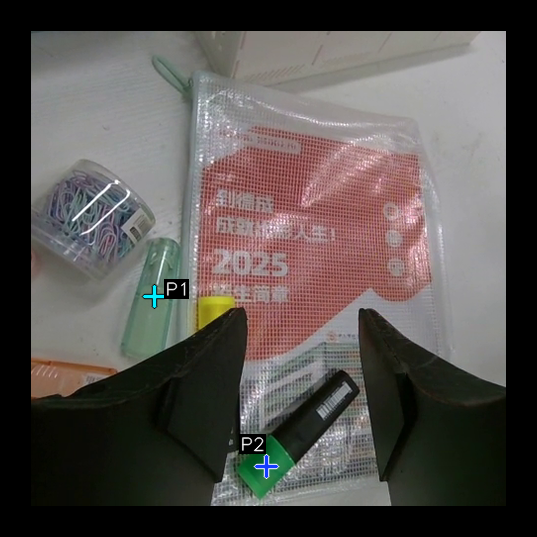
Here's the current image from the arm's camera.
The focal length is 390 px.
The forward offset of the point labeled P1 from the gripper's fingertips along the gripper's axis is 7 cm.
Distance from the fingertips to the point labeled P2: 16 cm.
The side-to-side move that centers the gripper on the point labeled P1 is 10 cm to the left.
